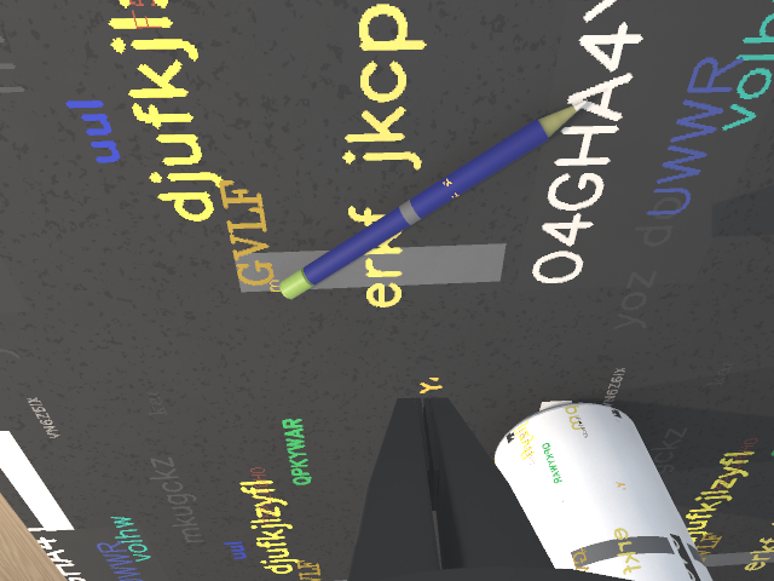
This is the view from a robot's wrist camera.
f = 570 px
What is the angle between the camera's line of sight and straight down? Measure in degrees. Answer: 39
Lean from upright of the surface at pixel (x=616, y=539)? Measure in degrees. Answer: 0
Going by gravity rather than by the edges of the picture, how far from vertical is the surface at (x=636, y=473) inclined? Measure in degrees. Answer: 0
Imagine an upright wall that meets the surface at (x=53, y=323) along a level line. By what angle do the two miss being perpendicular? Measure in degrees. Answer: 0
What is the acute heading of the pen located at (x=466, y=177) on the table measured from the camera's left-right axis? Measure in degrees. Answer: 35
